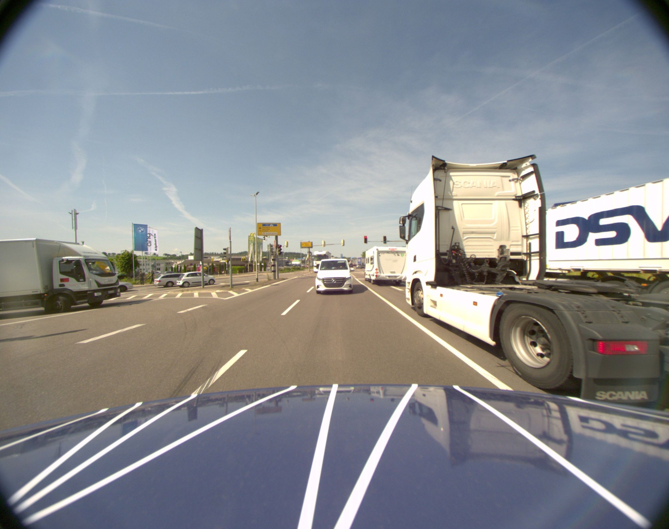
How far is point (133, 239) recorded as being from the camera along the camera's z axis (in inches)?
1208

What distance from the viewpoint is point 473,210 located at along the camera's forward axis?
5.72 metres

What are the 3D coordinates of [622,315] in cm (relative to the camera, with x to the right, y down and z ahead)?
(373, 63, 306)

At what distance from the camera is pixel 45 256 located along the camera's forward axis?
11.2 m

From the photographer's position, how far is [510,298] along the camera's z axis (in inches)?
200

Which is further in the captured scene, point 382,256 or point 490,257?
point 382,256

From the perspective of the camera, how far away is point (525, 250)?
5.68 metres

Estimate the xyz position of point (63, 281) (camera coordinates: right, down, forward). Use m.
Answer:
(-13.03, 0.68, 11.25)

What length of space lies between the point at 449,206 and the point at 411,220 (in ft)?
5.04

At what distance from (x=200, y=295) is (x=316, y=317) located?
12198 millimetres

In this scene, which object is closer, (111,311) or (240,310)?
(240,310)

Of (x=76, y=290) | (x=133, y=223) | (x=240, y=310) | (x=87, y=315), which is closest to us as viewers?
(x=240, y=310)

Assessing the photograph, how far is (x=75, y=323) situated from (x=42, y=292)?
5.01 meters

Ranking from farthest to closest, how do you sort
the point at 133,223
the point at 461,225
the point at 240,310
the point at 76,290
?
the point at 133,223, the point at 76,290, the point at 240,310, the point at 461,225

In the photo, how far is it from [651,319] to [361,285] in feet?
48.2

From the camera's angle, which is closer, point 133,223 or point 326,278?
point 326,278

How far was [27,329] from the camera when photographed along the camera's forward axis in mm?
8006

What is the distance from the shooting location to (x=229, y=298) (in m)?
12.6

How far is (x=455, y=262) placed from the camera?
18.3 ft

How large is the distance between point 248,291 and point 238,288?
92.4 inches

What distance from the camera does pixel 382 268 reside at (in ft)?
50.2

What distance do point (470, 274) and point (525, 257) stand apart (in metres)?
1.40

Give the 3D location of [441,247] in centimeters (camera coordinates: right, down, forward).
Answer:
(260, -49, 580)
